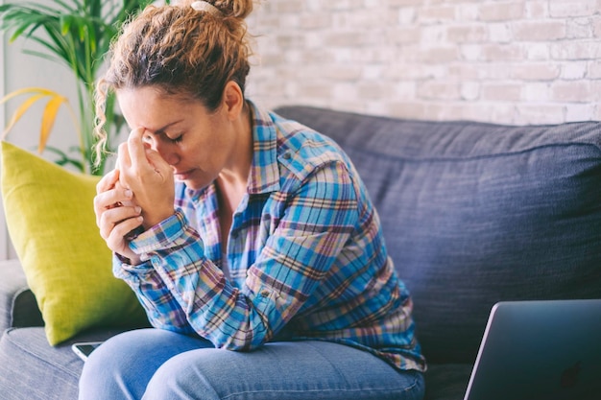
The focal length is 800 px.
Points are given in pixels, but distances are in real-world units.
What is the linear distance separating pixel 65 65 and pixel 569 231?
190 centimetres

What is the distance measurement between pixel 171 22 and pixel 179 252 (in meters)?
0.42

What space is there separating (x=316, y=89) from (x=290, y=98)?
5.8 inches

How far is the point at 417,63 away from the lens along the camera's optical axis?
98.2 inches

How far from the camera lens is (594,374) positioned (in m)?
1.21

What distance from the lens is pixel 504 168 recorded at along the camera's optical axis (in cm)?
177

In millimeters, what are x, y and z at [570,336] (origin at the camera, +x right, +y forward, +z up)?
(391, 1152, -197)

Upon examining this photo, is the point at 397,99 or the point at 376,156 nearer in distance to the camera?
the point at 376,156

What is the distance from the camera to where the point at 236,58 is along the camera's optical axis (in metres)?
1.50

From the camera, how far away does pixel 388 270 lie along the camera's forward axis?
1.60 meters

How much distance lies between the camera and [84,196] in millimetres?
1866

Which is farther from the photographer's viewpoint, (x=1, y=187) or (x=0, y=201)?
(x=0, y=201)

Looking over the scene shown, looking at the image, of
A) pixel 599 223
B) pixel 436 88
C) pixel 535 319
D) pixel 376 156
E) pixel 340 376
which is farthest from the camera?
pixel 436 88

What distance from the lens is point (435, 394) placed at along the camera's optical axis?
1.57 m

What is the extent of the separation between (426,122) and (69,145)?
1.45m

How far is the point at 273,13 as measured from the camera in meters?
3.02

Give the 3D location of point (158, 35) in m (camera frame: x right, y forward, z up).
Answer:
(-0.25, 1.43, 0.29)

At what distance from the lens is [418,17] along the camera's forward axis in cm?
247

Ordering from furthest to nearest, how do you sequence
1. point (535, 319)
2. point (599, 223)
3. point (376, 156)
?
point (376, 156) → point (599, 223) → point (535, 319)

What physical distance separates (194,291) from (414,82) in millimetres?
1368

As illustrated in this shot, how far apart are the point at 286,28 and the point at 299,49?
11 centimetres

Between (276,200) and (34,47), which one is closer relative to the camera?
(276,200)

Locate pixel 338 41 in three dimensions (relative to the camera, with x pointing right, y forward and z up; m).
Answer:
(0.13, 2.77, 0.55)
